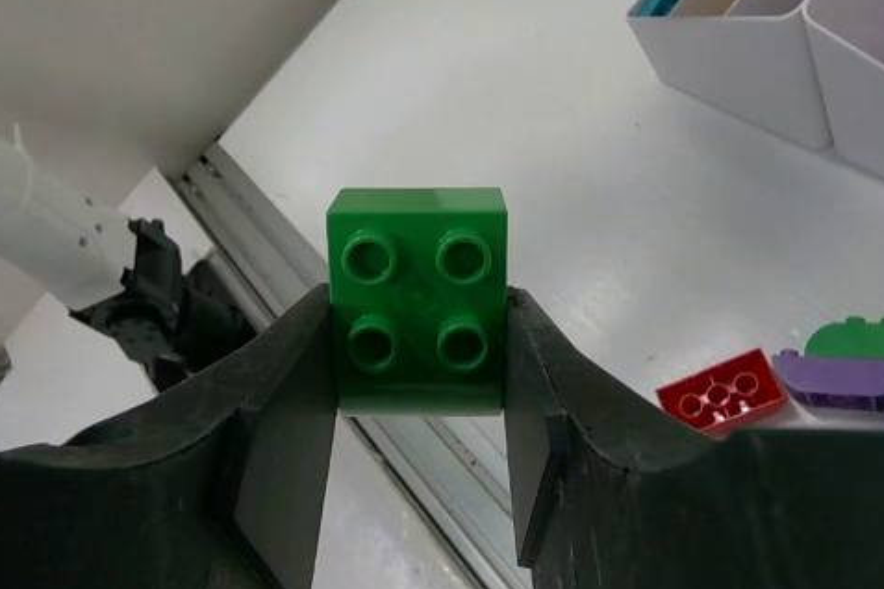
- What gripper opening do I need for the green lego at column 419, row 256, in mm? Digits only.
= 30
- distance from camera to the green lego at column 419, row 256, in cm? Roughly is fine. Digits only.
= 13
